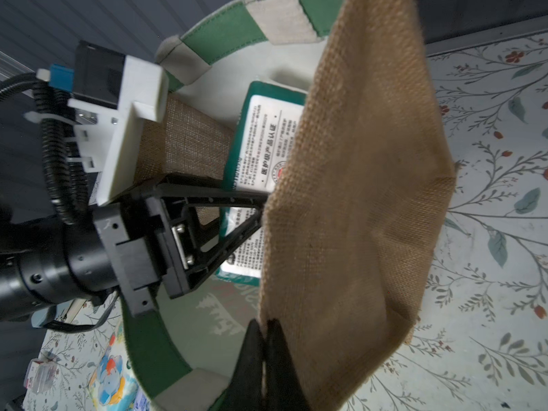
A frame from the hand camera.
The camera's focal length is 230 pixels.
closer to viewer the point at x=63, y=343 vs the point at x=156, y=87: The point at x=156, y=87.
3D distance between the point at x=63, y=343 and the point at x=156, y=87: 26.5in.
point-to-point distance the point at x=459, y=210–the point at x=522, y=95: 5.8in.
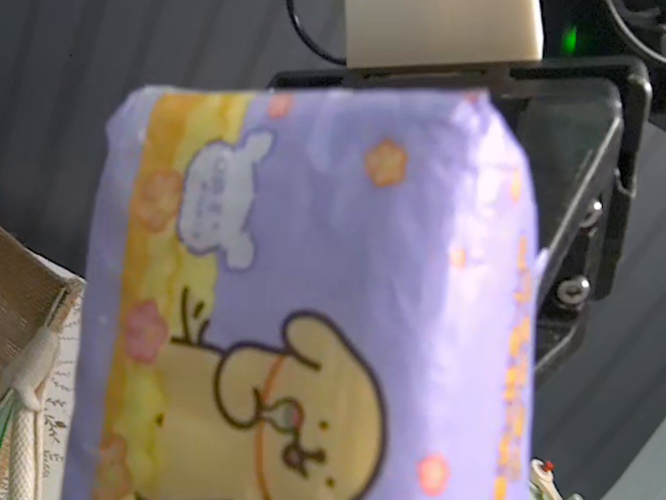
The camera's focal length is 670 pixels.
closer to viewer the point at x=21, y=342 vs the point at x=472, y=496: The point at x=472, y=496.
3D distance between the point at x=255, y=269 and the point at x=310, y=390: 0.5in.
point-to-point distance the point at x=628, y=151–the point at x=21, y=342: 11.4in.
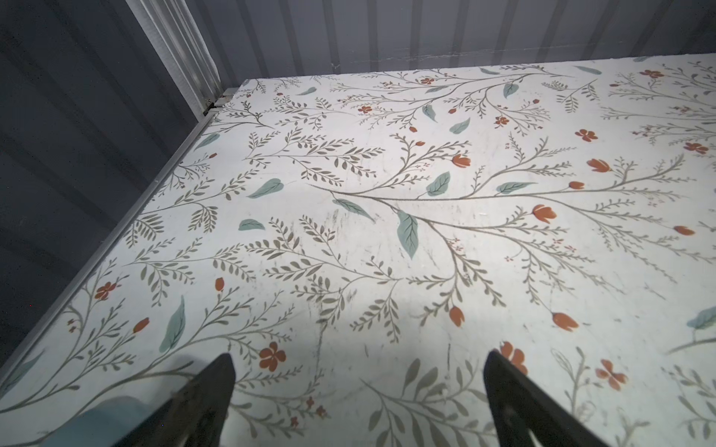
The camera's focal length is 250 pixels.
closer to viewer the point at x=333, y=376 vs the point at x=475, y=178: The point at x=333, y=376.
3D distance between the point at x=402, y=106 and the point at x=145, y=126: 12.6in.
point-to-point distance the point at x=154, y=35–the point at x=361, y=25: 10.5in.
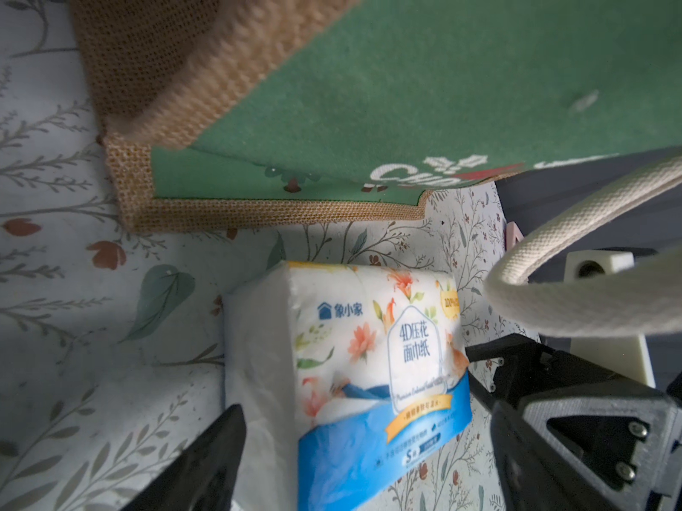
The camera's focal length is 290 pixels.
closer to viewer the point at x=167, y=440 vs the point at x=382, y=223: The point at x=167, y=440.
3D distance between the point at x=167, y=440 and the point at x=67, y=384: 1.6in.
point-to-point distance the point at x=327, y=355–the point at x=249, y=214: 3.8in.
